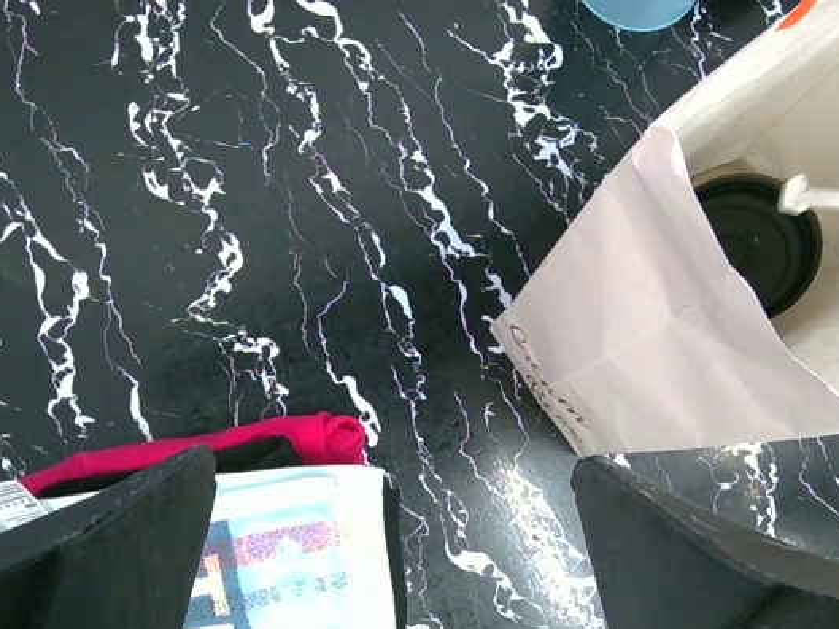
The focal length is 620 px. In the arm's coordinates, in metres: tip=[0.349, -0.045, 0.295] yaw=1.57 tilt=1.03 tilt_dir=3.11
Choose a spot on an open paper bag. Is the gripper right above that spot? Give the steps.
Open paper bag: pixel (642, 350)
Going straight down, the gripper lands at: (378, 478)
Gap right in the image ≈ 0.108 m
Gap up in the image ≈ 0.054 m
Image right, in the arm's axes = (cos(yaw), sin(yaw)) = (cos(1.57), sin(1.57)) = (0.001, 1.000)
Image up, in the arm's axes = (-sin(yaw), cos(yaw)) = (-1.000, 0.001)
Move = gap right * image right + gap up * image up = 0.108 * (0.001, 1.000) + 0.054 * (-1.000, 0.001) = (-0.054, 0.108) m
New position = tip + move = (0.349, -0.045) + (-0.054, 0.108) = (0.295, 0.063) m
Distance to move = sqrt((-0.054)^2 + 0.108^2) = 0.121 m
Lined up (within 0.02 m)? 0.121 >= 0.02, so no
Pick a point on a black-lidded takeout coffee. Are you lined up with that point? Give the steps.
Black-lidded takeout coffee: pixel (757, 239)
Going straight down, the gripper lands at: (378, 478)
Gap right in the image ≈ 0.207 m
Gap up in the image ≈ 0.134 m
Image right, in the arm's axes = (cos(yaw), sin(yaw)) = (cos(1.57), sin(1.57)) = (0.001, 1.000)
Image up, in the arm's axes = (-sin(yaw), cos(yaw)) = (-1.000, 0.001)
Move = gap right * image right + gap up * image up = 0.207 * (0.001, 1.000) + 0.134 * (-1.000, 0.001) = (-0.134, 0.207) m
New position = tip + move = (0.349, -0.045) + (-0.134, 0.207) = (0.215, 0.162) m
Distance to move = sqrt((-0.134)^2 + 0.207^2) = 0.247 m
Lined up (within 0.02 m)? 0.247 >= 0.02, so no
